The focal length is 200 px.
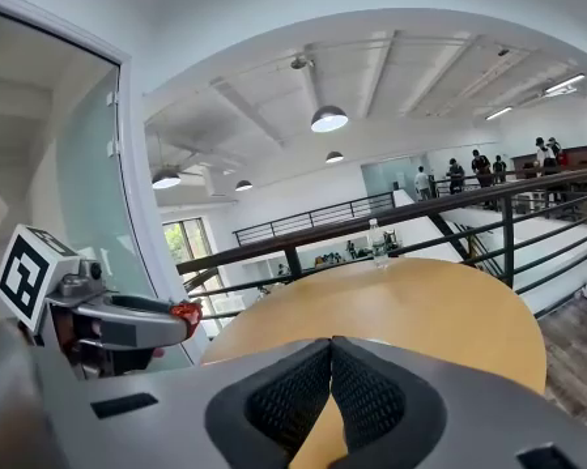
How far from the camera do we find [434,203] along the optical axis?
901 millimetres

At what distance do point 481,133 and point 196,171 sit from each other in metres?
9.317

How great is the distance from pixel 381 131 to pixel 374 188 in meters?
2.013

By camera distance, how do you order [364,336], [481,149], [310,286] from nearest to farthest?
[364,336] < [310,286] < [481,149]

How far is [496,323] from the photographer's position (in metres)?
0.293

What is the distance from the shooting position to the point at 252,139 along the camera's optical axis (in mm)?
5744

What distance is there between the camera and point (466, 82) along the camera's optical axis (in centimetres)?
325.8

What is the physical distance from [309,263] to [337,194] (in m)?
2.472

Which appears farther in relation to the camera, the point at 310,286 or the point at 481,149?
the point at 481,149

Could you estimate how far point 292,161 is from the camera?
649.1 cm

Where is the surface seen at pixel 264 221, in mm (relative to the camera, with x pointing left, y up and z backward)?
(1001, 452, -6936)

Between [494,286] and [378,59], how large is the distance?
15.325 feet

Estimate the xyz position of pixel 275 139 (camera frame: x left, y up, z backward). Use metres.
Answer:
(0.634, 2.931, -5.867)

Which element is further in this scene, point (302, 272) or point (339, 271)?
point (302, 272)

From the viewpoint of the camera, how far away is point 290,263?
115.3 centimetres

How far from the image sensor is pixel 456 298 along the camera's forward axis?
0.447 m

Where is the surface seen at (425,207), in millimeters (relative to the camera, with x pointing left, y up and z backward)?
(-709, 156, -914)

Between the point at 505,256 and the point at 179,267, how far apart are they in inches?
85.79

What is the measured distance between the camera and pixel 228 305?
18.762 feet

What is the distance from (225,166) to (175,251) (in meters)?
3.062

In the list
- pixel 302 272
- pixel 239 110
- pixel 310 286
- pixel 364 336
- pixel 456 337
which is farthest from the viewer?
pixel 239 110

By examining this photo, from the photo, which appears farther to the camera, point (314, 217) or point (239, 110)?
point (314, 217)

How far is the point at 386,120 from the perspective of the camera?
5.693 metres
